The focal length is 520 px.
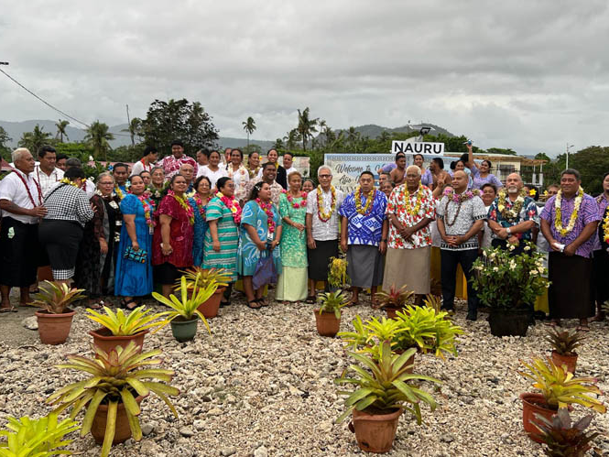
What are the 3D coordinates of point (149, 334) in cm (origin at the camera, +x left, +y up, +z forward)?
(165, -114, 568)

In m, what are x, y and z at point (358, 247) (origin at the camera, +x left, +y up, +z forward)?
(-0.74, -0.26, 7.10)

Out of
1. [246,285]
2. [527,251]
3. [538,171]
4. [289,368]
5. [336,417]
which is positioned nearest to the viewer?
[336,417]

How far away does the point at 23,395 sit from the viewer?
163 inches

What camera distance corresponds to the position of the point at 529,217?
6.17m

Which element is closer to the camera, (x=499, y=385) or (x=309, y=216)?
(x=499, y=385)

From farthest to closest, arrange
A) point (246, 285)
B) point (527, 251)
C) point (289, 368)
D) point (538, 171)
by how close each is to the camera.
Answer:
point (538, 171) → point (246, 285) → point (527, 251) → point (289, 368)

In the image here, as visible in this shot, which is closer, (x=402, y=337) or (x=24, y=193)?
(x=402, y=337)

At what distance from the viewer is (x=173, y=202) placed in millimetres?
6423

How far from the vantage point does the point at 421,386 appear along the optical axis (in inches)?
174

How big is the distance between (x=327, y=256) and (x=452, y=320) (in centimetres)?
189

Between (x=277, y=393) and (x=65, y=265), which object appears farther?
(x=65, y=265)

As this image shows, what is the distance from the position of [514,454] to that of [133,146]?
49134mm

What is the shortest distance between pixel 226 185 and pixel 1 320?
298 cm

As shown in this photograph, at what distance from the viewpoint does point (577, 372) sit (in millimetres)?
4736

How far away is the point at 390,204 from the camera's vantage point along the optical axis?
680cm

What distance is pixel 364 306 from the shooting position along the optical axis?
7.17 m

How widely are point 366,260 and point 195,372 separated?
3137 millimetres

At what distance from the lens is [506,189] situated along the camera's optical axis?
6.27 m

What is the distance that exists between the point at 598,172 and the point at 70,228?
53.1 meters

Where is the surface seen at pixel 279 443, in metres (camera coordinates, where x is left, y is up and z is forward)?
(0.16, -1.43, 3.46)

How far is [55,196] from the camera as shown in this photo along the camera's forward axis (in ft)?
20.0

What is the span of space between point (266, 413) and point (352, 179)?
750 centimetres
